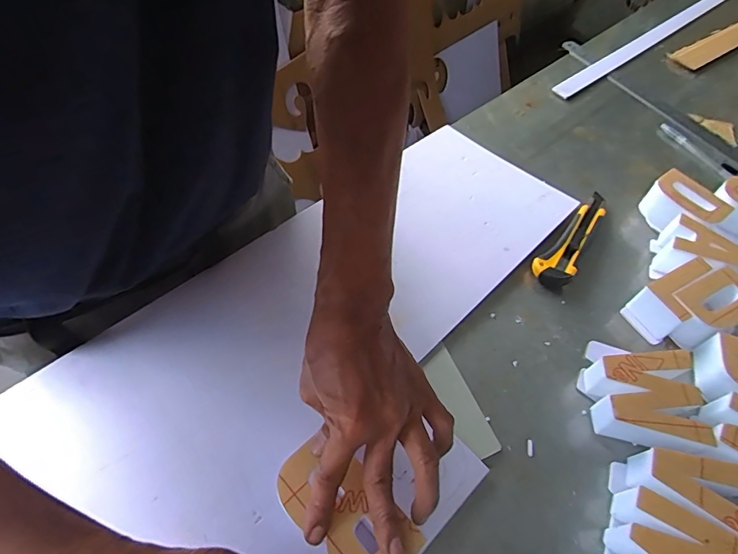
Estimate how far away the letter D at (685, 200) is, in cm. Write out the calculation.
Edges: (660, 176), (722, 221)
Physical span ≈ 9.1 cm
Apparent span = sqrt((722 - 660)^2 + (221 - 176)^2) = 77 px
Focal length ≈ 450 px
Depth = focal length * physical span / apparent span = 450 * 9.1 / 77 = 53.2 cm
